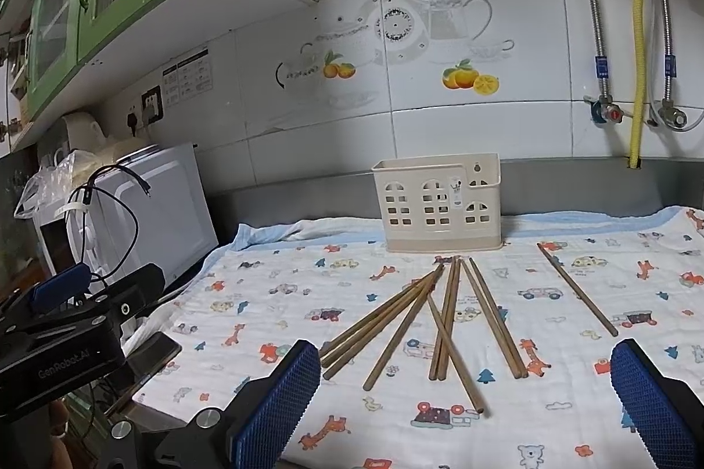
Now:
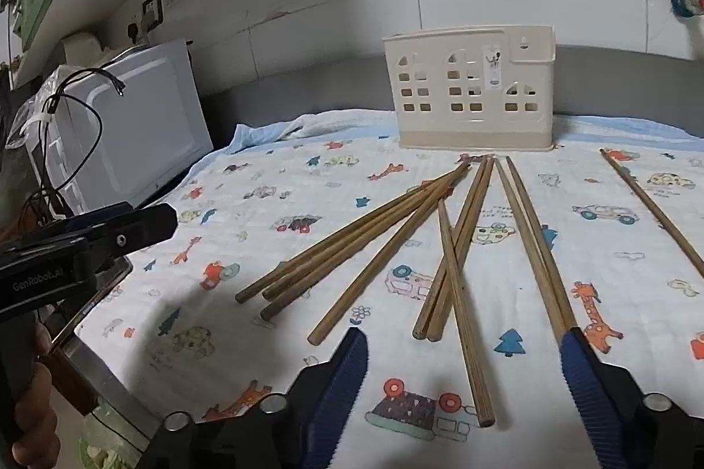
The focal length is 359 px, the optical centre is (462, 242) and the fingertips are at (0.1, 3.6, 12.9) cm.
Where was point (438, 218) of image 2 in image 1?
[429, 306]
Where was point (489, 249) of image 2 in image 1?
[466, 325]
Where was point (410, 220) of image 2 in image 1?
[411, 309]
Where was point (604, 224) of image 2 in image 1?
[539, 301]
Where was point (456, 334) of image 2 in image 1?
[455, 373]
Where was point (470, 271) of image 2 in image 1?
[456, 339]
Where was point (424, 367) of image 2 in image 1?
[439, 393]
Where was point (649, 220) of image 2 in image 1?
[570, 294]
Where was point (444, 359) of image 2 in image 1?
[450, 388]
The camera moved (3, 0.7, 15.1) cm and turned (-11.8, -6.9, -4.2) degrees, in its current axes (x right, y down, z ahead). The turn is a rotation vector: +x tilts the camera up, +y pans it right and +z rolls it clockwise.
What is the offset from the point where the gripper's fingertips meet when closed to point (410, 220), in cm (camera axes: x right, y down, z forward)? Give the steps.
Match in image 1: (411, 309)
Lens distortion: small
Corrected for the turn = (411, 309) rotated by (11.8, 6.9, 4.2) degrees = (453, 232)
Shift in x = 453 - 410 = 43 px
Pixels from centre = 453 - 462 = -9 px
Depth = (focal length * move right - pixels from centre * move ahead) / shift = (359 * 3 - (-9) * 15.1) / 43 = (1077 - (-135.9)) / 43 = 1212.9 / 43 = 28.2 cm
Right of the camera = (x - centre x) * depth / focal length = (410 - 462) * 28.2 / 359 = -4.1 cm
Down from the camera = (y - centre y) * depth / focal length = (220 - 242) * 28.2 / 359 = -1.7 cm
Offset = (right, down, depth) - fingertips = (-4.1, -1.7, 28.2) - (0.1, 3.6, 12.9) = (-4.2, -5.3, 15.3) cm
Between the fingers? no
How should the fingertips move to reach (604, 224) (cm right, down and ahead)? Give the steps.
Match in image 1: (539, 301)
Lens distortion: too large to triangulate
Depth ≈ 27.1 cm
Right of the camera ≈ 11.4 cm
Down from the camera ≈ -1.5 cm
Offset = (right, down, depth) - fingertips = (11.4, -1.5, 27.1) - (0.1, 3.6, 12.9) = (11.3, -5.1, 14.2) cm
Between the fingers? no
